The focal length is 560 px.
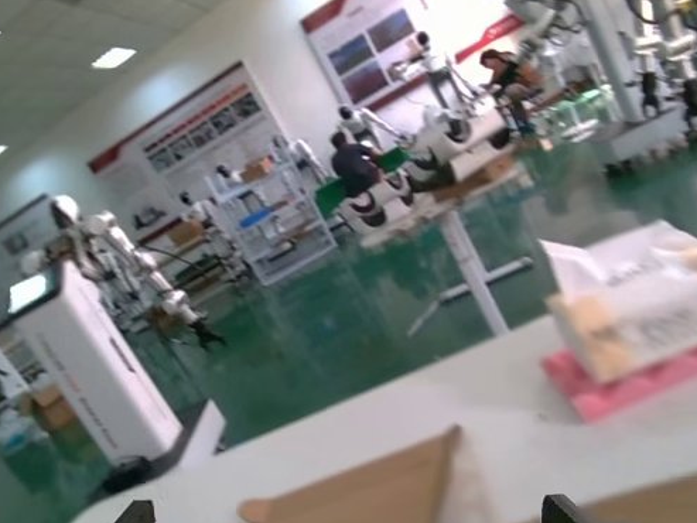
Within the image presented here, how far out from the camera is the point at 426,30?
6234 millimetres

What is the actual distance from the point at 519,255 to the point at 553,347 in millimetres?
2297

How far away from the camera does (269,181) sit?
19.310 ft

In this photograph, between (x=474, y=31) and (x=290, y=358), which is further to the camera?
(x=474, y=31)

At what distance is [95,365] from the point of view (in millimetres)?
2127

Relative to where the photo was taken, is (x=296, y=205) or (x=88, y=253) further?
(x=296, y=205)

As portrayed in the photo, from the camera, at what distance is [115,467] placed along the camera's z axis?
2.15 meters

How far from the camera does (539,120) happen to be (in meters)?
4.94

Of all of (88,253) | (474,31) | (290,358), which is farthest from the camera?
(474,31)

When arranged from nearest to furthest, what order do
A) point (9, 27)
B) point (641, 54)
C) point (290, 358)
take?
point (641, 54) → point (290, 358) → point (9, 27)

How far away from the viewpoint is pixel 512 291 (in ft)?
8.30

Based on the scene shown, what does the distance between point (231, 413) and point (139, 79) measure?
16.929ft

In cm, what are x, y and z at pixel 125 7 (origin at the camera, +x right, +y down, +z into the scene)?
(-222.4, -252.5, 548.8)

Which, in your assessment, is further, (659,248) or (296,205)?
(296,205)

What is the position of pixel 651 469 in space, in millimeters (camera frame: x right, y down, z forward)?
(243, 168, 444)

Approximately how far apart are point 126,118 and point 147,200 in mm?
1030

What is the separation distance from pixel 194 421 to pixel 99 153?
217.73 inches

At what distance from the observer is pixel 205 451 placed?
7.293 ft

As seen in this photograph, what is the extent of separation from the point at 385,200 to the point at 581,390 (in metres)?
1.42

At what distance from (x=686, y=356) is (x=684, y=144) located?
2.86m

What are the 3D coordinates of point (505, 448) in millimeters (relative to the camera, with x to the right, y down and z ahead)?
(159, 190, 558)

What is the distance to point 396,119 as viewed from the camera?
6.48 metres

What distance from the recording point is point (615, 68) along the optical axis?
9.248ft
